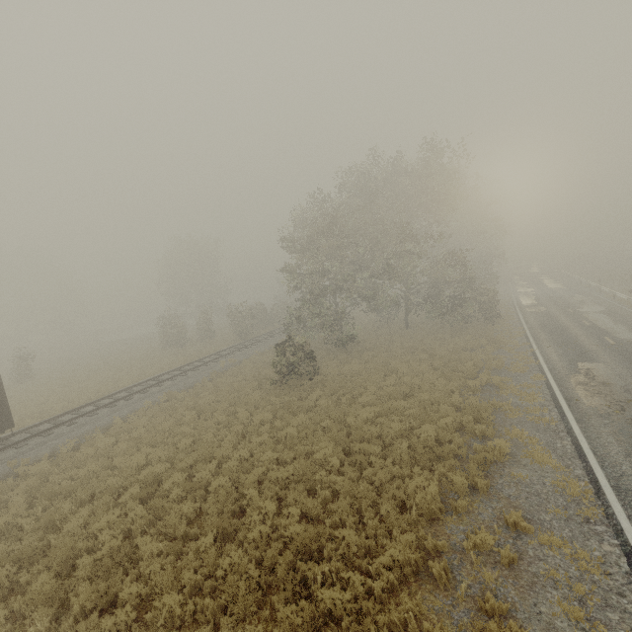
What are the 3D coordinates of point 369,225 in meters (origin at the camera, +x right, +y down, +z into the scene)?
(4.03, -6.76, 23.66)

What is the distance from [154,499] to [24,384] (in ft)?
96.2

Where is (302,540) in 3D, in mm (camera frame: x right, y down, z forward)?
(-325, 5482, 7711)

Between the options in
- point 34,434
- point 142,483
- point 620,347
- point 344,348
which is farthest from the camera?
point 344,348

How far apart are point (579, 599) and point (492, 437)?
5440mm

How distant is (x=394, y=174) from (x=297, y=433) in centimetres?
2213

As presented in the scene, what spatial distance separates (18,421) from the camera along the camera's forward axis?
1758 centimetres

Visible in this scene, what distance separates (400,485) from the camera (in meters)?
9.15

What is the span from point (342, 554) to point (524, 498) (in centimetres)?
489

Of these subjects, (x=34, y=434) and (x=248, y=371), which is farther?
(x=248, y=371)

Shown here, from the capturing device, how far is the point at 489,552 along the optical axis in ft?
22.3

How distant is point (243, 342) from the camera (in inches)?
1230

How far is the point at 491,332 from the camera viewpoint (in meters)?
23.0

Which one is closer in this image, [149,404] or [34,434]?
[34,434]

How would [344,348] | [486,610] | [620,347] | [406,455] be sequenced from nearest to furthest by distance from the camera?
1. [486,610]
2. [406,455]
3. [620,347]
4. [344,348]

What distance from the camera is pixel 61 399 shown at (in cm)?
2144

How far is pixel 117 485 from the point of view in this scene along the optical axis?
35.9ft

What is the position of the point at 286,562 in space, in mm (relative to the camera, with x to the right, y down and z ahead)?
(-656, 5552, 7121)

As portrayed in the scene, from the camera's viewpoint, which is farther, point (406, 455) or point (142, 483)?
point (142, 483)

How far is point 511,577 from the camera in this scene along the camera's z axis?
6.23 meters

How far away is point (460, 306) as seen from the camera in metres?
24.6

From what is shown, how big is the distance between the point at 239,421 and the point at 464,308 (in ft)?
61.1
